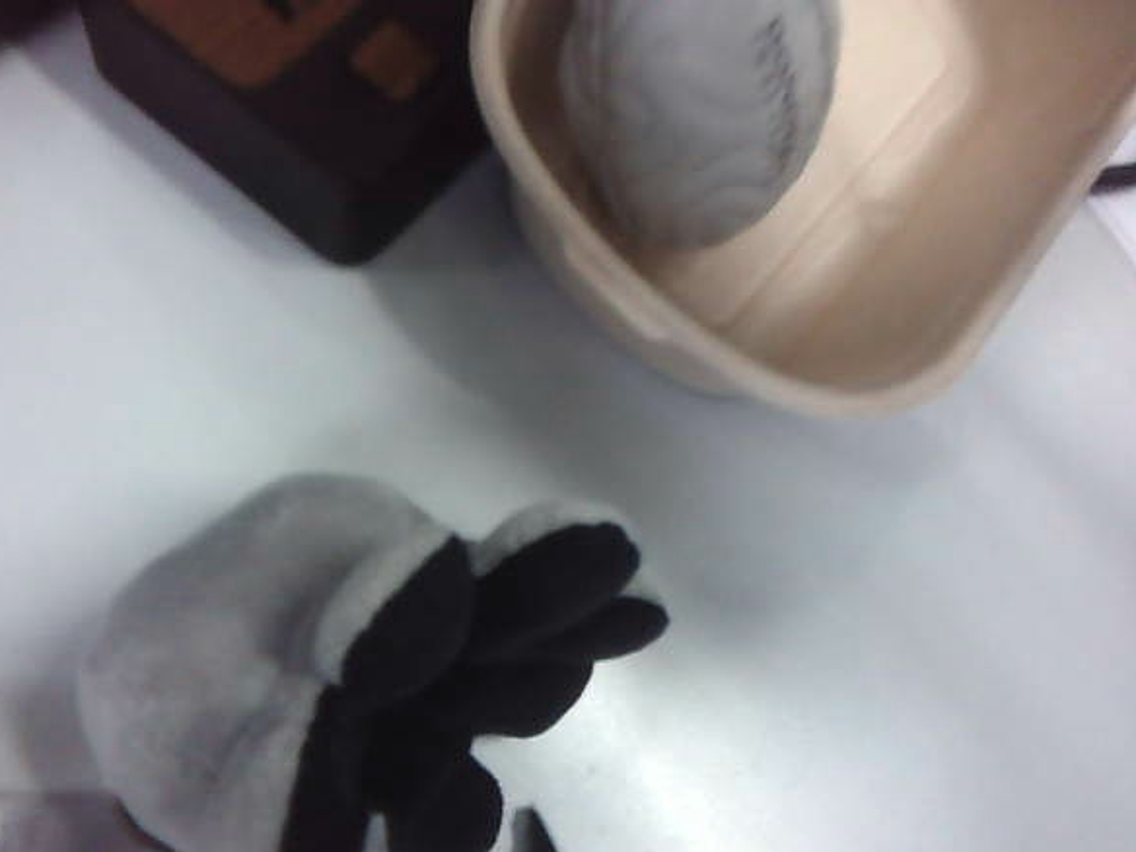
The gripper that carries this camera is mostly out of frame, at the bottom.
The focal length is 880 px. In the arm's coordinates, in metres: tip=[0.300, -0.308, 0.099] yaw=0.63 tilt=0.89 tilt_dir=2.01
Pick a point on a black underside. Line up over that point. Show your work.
Black underside: at (477, 681)
Spot straight below the gripper: (416, 818)
Gap right in the picture ~ 0.008 m
Gap up in the picture ~ 0.019 m
Picture right, in the arm's axes = (cos(yaw), sin(yaw)) = (cos(0.63), sin(0.63)) = (0.808, 0.589)
Picture up, in the arm's axes = (-sin(yaw), cos(yaw)) = (-0.589, 0.808)
Move = gap right * picture right + gap up * picture up = 0.008 * (0.808, 0.589) + 0.019 * (-0.589, 0.808) = (-0.005, 0.020) m
Goal = tip + move = (0.300, -0.308) + (-0.005, 0.020) = (0.295, -0.288) m
Length of the move = sqrt((-0.005)**2 + 0.020**2) = 0.021 m
Lined up before moving (within 0.02 m)? 0.021 >= 0.02, so no
